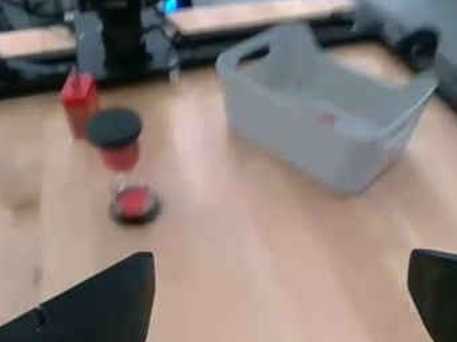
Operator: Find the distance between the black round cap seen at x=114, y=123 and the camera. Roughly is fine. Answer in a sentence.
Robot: The depth is 35 cm.
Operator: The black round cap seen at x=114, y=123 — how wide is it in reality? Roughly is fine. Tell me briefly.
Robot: Looks like 4 cm.
